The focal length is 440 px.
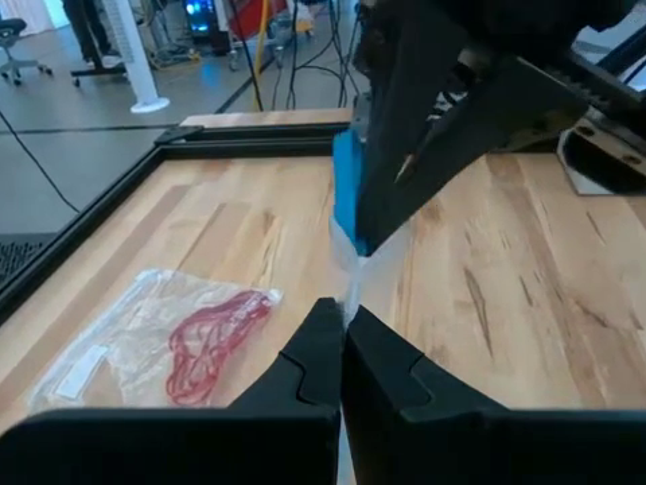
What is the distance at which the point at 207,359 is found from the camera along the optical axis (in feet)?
1.10

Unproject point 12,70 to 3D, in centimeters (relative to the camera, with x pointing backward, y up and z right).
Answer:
(-429.2, 176.6, -319.3)

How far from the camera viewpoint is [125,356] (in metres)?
0.34

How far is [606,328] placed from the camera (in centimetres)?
32.9

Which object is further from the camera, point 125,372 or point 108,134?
point 108,134

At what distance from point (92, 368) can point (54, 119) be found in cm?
393.2

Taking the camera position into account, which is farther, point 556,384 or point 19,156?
point 19,156

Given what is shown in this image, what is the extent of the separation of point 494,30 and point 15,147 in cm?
378.3

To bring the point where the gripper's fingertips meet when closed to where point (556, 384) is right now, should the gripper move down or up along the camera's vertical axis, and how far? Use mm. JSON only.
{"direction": "down", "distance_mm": 74}

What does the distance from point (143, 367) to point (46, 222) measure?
2.18m

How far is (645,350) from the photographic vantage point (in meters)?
0.31

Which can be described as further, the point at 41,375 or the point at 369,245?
the point at 41,375

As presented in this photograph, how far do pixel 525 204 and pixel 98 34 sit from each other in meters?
4.49

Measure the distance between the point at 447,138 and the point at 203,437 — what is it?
129mm

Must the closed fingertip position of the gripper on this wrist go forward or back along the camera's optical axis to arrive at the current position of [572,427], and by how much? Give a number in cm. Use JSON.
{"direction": "back", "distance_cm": 7.4}

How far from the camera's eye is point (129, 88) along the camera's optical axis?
3997mm

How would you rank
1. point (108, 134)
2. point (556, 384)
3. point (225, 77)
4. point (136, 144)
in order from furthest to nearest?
1. point (225, 77)
2. point (108, 134)
3. point (136, 144)
4. point (556, 384)

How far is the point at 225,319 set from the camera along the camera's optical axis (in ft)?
1.20

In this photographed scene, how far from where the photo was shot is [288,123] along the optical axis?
0.69 meters

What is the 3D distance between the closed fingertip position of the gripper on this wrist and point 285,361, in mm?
40

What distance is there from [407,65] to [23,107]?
16.004 feet

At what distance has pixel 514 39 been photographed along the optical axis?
139 millimetres

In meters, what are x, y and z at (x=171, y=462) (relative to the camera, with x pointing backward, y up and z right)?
(-0.035, -0.018, -0.012)

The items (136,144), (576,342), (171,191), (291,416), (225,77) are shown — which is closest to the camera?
(291,416)

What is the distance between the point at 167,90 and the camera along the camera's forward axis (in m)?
3.79

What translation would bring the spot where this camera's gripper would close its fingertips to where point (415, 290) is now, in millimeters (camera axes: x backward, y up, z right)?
(-270, -21, 74)

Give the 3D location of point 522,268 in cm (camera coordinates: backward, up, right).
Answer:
(-39.0, -2.3, 17.4)
